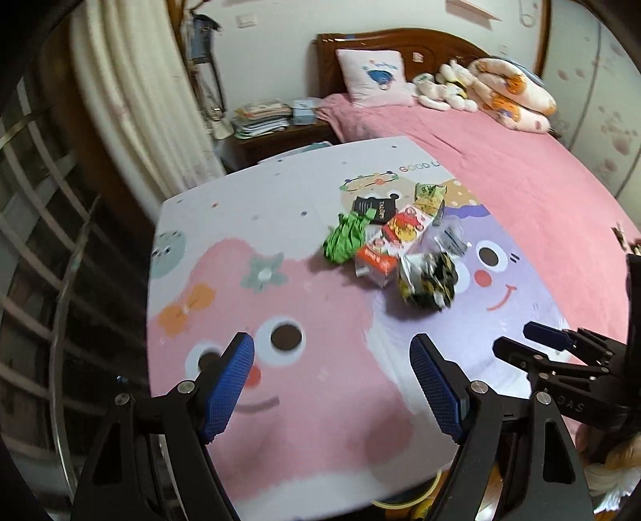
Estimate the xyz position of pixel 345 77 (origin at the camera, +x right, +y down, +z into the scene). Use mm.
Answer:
(81, -1023, 988)

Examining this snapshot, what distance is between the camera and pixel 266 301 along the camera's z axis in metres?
0.341

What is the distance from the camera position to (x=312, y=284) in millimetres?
352

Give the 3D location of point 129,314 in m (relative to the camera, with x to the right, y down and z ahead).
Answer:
(-0.600, 0.117, 0.556)

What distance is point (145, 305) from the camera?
664 millimetres

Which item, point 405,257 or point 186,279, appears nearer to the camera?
point 405,257

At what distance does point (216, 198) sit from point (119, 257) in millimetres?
438

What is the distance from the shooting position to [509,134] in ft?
3.293

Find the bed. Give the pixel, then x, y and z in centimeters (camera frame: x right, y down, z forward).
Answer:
(521, 168), at (85.5, -47.5, 78.7)

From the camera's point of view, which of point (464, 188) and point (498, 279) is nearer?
point (498, 279)

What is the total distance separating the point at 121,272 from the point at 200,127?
22.83 inches

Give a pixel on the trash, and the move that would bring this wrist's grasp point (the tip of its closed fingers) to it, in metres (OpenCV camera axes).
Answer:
(395, 245), offset (0.090, -0.076, 0.202)

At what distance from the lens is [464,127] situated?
95.7 centimetres

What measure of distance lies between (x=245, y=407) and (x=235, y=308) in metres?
0.140

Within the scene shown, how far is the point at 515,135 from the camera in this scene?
102.2 cm

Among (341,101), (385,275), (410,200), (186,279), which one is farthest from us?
(341,101)

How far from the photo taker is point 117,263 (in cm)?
54.9

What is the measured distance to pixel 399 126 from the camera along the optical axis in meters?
0.893

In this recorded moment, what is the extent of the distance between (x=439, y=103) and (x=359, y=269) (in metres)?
1.354
